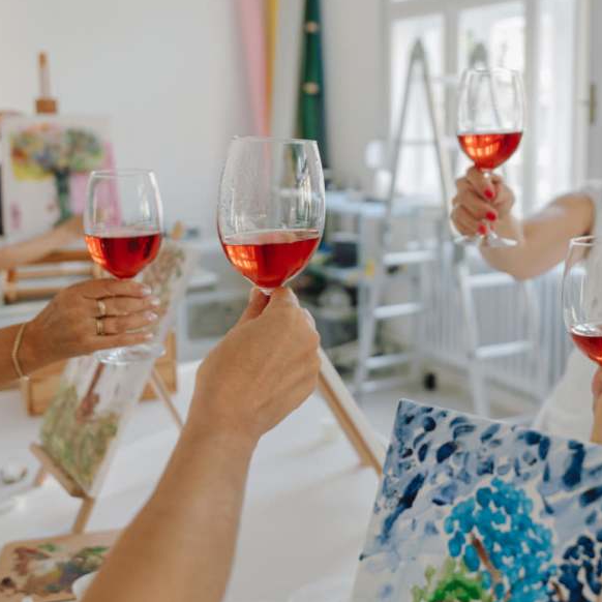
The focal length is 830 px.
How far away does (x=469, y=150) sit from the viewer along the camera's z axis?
1483 mm

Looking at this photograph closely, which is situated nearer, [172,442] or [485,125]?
[485,125]

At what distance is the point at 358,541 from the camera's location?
57.7 inches

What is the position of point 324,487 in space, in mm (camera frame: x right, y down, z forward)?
(44, 365, 1684)

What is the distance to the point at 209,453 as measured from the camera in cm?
63

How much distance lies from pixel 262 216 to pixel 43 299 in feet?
7.98

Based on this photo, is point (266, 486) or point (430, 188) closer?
point (266, 486)

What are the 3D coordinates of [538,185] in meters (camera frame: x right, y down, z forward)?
(1.18, -0.58, 4.20)

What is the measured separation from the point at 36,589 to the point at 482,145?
3.37 ft

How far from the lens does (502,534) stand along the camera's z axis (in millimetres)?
695

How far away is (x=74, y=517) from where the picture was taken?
62.3 inches

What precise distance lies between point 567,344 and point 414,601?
3.23 m

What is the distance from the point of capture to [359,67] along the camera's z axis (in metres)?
5.07

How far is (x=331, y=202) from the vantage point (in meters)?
4.82

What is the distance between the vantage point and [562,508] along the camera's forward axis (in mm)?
668

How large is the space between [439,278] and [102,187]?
3.55m

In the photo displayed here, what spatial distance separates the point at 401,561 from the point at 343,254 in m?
4.36

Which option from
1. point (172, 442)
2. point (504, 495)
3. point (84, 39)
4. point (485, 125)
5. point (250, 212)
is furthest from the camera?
point (84, 39)

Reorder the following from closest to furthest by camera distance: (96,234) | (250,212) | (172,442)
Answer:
(250,212)
(96,234)
(172,442)

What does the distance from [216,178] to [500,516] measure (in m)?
4.75

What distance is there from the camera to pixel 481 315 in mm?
4382

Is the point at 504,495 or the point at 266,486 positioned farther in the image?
the point at 266,486

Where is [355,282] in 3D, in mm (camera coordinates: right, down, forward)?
(306, -108, 4778)
